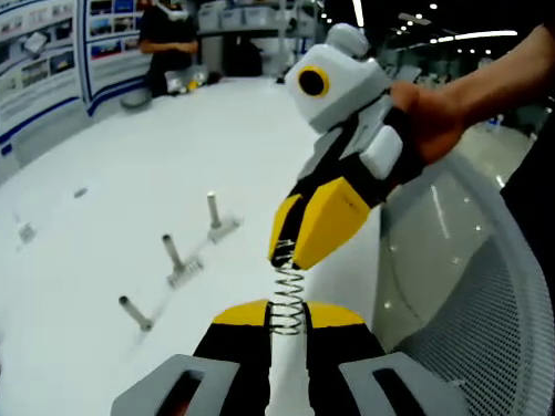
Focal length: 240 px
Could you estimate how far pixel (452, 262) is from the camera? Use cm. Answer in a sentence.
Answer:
The estimated depth of pixel (452, 262) from the camera is 22.4 cm.
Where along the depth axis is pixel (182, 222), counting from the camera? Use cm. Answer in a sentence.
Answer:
The estimated depth of pixel (182, 222) from the camera is 34.8 cm.
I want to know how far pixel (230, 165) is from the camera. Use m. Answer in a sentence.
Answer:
Measured from the camera, pixel (230, 165) is 0.496 m away.
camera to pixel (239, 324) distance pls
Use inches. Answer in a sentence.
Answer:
From the lens, pixel (239, 324) is about 3.2 in away.
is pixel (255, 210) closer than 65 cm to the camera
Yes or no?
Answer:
yes
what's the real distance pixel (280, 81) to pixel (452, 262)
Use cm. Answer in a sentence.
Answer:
As the crow flies, pixel (280, 81) to pixel (452, 262) is 150.3 cm.
